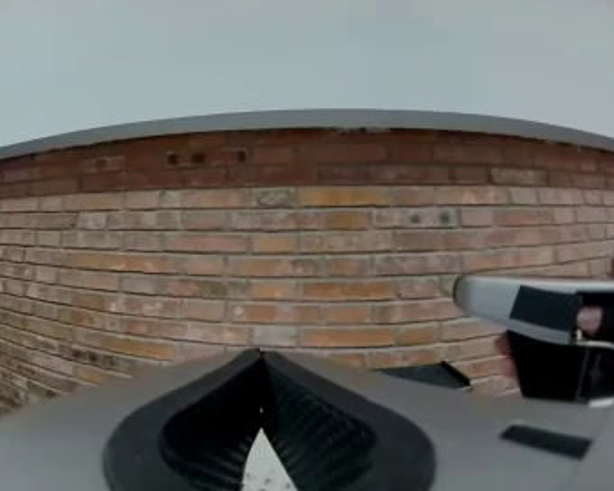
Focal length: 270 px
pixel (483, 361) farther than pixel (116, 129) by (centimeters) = 16.3
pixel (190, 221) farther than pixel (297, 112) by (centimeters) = 10.5
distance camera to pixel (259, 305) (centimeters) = 68.4
